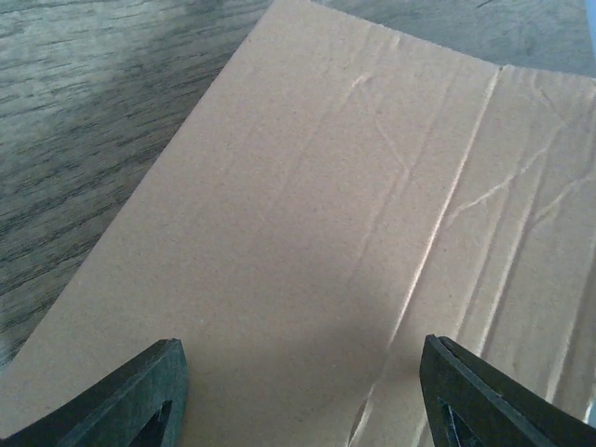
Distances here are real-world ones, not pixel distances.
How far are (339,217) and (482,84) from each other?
73 mm

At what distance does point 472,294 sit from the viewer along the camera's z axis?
106mm

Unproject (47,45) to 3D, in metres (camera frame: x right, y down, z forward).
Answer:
(-0.101, -0.072, 0.143)

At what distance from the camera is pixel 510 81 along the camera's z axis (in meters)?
0.13

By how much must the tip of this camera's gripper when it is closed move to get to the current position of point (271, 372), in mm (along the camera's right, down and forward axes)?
(-9, 5, 4)

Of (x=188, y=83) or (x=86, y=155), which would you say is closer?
(x=86, y=155)

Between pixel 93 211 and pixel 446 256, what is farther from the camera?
pixel 93 211

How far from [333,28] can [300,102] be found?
34 mm

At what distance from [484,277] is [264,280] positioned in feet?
0.21

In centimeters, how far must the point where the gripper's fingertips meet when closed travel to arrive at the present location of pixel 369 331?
2.1

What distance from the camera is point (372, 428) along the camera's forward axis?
94 millimetres

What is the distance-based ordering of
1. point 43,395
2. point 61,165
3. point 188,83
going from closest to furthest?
1. point 43,395
2. point 61,165
3. point 188,83

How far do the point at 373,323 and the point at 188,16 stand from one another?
0.17 metres

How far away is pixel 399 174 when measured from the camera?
122mm

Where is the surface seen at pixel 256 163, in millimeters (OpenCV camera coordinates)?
(-15, -21, 123)

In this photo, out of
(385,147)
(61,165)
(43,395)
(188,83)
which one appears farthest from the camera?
(188,83)

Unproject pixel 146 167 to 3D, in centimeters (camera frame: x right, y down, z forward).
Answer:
(-7.0, -2.7, 16.3)

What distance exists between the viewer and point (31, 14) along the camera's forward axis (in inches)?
5.54

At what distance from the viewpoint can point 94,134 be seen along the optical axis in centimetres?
15.2

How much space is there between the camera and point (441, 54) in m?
0.14

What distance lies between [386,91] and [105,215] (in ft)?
0.41

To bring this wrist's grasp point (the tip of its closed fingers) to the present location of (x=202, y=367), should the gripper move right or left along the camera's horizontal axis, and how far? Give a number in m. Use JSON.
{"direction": "left", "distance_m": 0.028}

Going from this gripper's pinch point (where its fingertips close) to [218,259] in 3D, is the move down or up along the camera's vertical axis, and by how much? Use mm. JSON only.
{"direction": "up", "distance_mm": 25}

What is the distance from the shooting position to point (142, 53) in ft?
0.53

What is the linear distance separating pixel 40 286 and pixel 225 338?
0.09m

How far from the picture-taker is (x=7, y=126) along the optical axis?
0.447 ft

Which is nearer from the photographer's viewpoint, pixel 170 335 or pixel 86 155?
pixel 170 335
